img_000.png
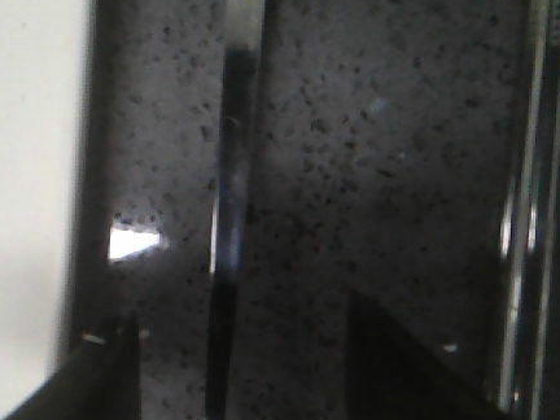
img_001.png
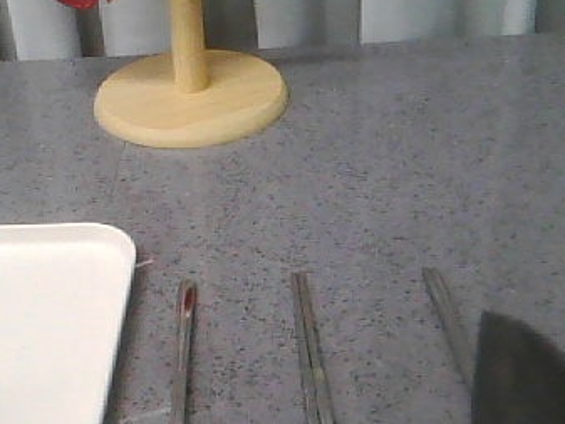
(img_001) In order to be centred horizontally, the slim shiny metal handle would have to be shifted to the right.
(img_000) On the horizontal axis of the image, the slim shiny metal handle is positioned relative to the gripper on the right.
